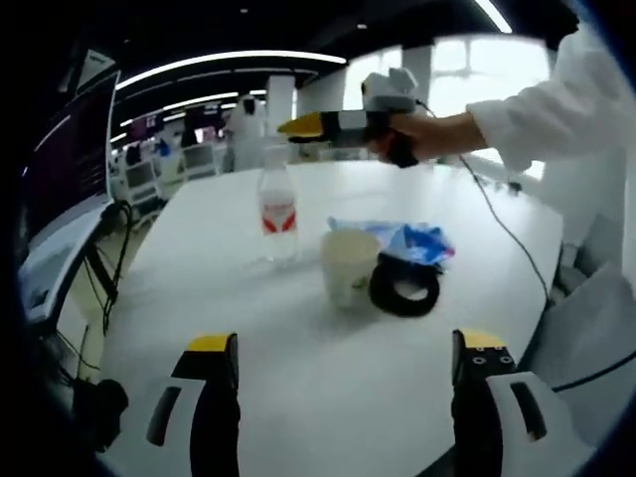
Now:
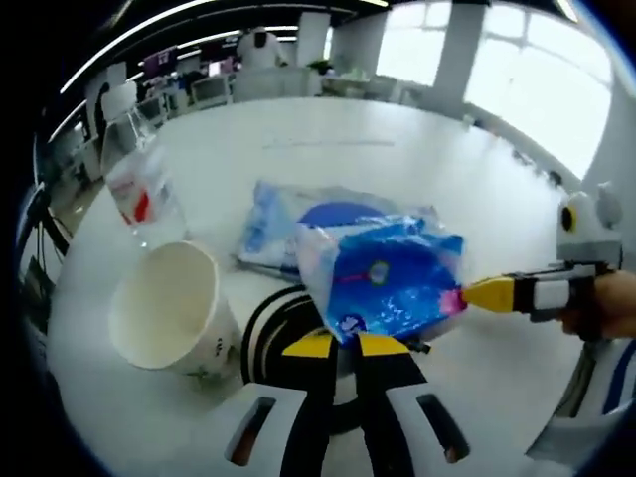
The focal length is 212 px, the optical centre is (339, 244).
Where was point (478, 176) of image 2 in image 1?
[448, 201]
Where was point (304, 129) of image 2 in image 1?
[323, 189]
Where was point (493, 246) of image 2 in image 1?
[466, 236]
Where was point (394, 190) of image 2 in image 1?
[399, 218]
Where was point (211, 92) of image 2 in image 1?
[200, 160]
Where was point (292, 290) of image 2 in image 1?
[381, 256]
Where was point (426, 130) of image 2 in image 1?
[403, 177]
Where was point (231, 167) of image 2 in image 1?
hidden
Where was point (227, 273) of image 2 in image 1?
hidden
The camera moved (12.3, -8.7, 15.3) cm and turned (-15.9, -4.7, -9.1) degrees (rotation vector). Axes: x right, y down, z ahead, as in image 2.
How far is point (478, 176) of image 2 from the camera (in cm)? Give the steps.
Match in image 1: (448, 201)
Lens distortion: too large to triangulate
Depth by eye: about 41.3 cm
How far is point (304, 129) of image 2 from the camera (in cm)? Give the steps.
Match in image 1: (323, 189)
Lens distortion: too large to triangulate
Depth by eye: about 43.4 cm
